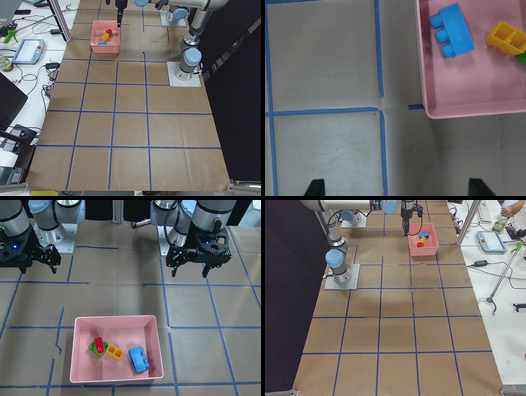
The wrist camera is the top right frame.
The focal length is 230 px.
Compute the displacement from the fingertips to the blue block located at (452,29) in the end-effector frame. Give it in cm. Just the number. Count right and down and forward as positive. 12.4, -15.3, 30.9
